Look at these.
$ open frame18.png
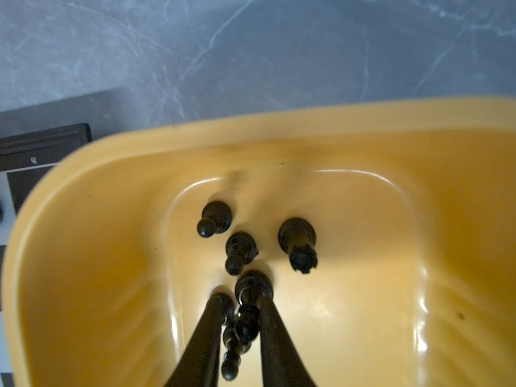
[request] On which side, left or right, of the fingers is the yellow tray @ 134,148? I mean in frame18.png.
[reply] left
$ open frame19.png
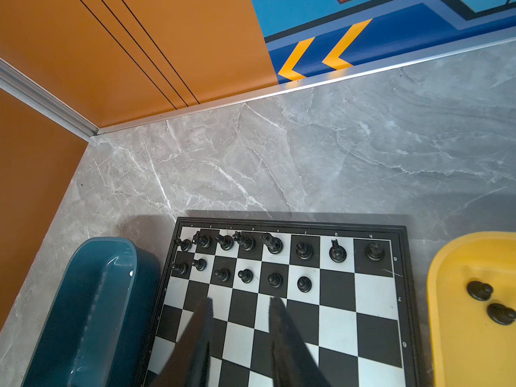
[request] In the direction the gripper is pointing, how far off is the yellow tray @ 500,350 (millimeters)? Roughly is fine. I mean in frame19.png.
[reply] 45
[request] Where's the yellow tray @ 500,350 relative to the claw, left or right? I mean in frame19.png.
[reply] right
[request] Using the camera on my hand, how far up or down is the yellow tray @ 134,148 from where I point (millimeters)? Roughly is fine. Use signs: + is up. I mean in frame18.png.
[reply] 70
